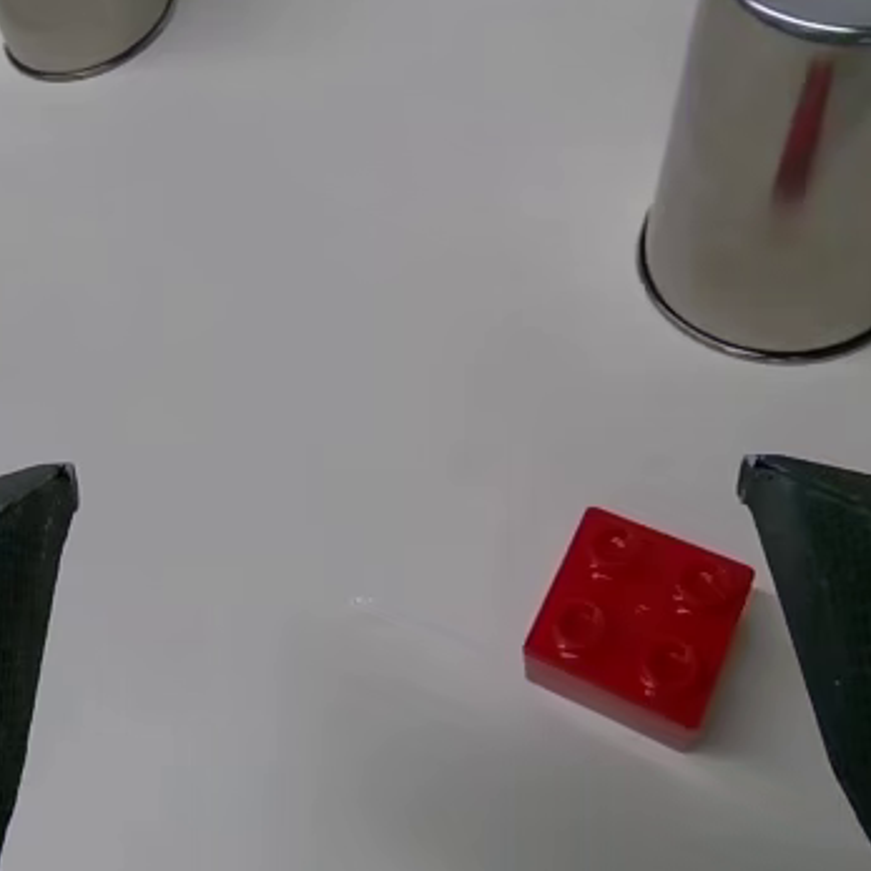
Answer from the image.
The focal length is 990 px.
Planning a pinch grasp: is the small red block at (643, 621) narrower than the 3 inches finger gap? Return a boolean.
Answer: True
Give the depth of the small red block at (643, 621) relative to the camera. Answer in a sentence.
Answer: I'd estimate 6.7 inches.
